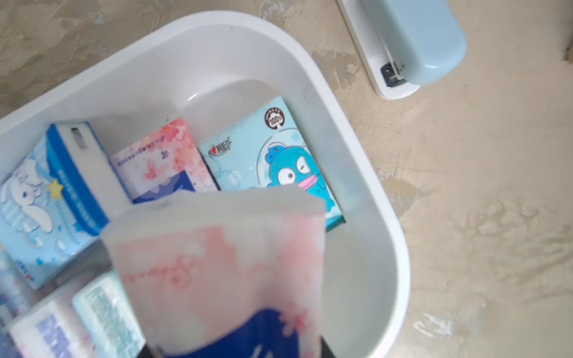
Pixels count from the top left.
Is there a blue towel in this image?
Nope
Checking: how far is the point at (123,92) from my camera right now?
145 mm
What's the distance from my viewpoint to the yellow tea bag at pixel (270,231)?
No yellow tea bag in view, so I can't say.
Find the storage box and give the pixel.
(241,45)
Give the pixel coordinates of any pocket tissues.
(46,205)
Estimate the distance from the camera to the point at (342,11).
200 mm
